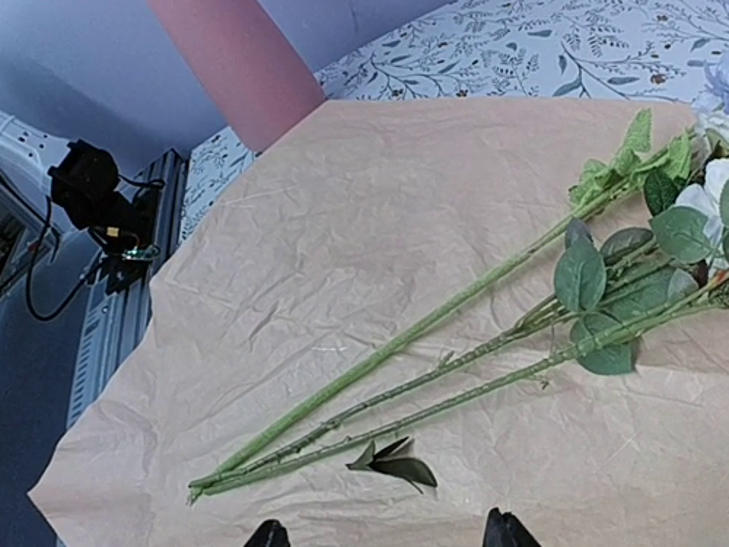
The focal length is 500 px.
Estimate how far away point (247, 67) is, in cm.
49.8
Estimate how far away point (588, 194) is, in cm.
31.2
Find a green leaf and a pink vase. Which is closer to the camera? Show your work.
Green leaf: at (578, 273), depth ~ 26.9 cm
Pink vase: at (238, 54), depth ~ 48.5 cm
Compare the depths: 26.9 < 48.5
Closer: green leaf
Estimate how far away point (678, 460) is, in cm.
20.8
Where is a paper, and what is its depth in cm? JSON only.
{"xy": [678, 485], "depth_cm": 19.8}
